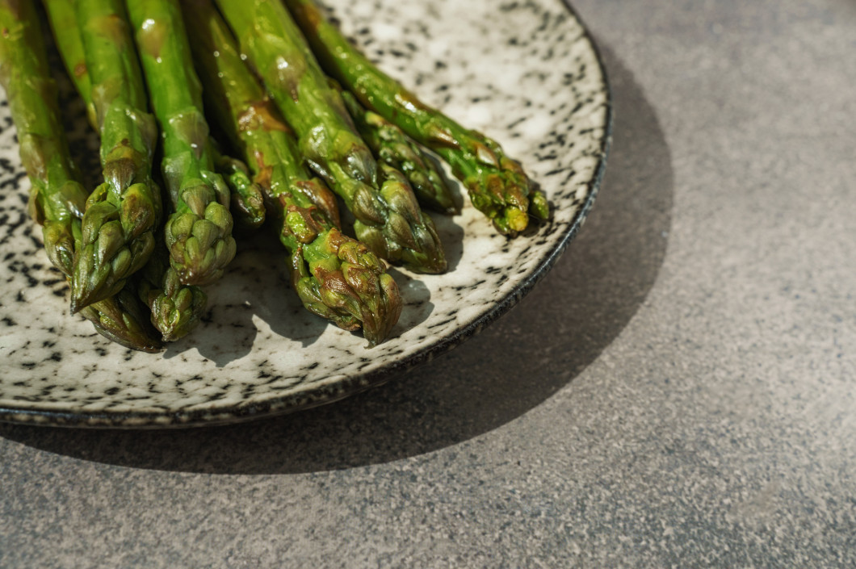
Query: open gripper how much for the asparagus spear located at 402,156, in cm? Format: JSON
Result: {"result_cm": 1.0}
